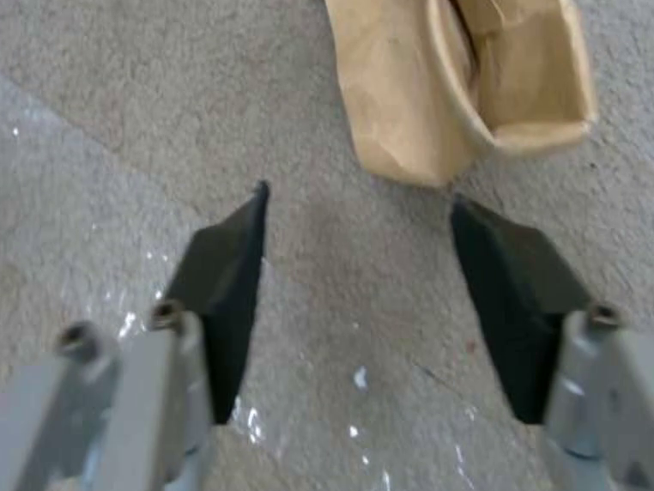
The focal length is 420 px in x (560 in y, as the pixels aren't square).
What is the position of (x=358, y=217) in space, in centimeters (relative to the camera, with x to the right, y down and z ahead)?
(1.2, -0.8, 16.3)

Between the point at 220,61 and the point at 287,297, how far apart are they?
7.7cm

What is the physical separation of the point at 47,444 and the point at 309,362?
9.5 centimetres

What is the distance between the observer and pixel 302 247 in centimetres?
16.0

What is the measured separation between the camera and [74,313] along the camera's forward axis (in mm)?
155

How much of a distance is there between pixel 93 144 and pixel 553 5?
0.535 feet

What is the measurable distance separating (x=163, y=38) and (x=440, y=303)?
0.136 m

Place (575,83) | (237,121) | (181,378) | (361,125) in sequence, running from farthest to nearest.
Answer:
(237,121) → (361,125) → (575,83) → (181,378)

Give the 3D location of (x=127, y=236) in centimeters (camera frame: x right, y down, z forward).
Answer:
(-7.5, -0.2, 15.9)

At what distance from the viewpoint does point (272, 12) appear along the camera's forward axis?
174mm

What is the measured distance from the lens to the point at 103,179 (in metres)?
0.161

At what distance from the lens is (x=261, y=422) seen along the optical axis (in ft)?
0.495

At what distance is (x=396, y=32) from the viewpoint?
128 mm

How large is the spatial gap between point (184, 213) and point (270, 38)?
2.53 inches

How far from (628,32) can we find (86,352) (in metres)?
0.221

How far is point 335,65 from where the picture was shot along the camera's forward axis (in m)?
0.172

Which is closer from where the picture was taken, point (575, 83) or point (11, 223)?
point (575, 83)

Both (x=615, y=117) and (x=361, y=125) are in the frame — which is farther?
(x=615, y=117)

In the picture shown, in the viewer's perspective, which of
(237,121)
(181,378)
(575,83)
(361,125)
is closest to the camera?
(181,378)

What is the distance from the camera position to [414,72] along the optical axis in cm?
12.5

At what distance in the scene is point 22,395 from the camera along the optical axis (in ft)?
0.229

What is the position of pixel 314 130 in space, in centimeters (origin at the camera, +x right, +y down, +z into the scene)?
(-0.5, -3.4, 16.7)

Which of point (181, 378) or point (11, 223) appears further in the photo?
point (11, 223)
